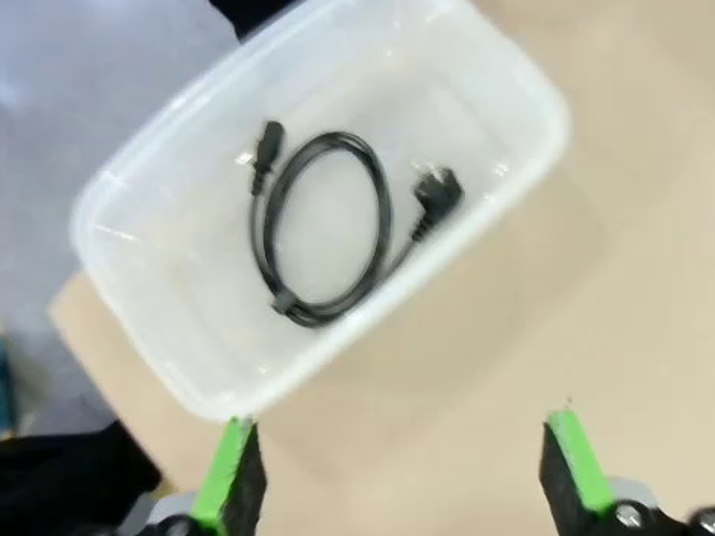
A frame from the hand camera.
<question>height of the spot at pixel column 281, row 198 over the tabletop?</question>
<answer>3.0 centimetres</answer>
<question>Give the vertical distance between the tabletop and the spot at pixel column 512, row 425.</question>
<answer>0.0 centimetres</answer>
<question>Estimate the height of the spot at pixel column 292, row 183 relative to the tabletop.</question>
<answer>2.7 centimetres</answer>
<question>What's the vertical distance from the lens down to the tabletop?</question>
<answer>45.7 centimetres</answer>
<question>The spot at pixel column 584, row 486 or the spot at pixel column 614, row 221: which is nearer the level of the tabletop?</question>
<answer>the spot at pixel column 614, row 221</answer>
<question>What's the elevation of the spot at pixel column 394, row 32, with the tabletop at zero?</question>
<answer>4.2 centimetres</answer>
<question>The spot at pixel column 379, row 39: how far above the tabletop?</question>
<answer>3.6 centimetres</answer>
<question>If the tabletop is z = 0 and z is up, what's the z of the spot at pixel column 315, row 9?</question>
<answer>11.0 centimetres</answer>
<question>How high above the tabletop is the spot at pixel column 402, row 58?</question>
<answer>2.0 centimetres</answer>
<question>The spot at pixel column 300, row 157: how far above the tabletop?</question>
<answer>3.0 centimetres</answer>
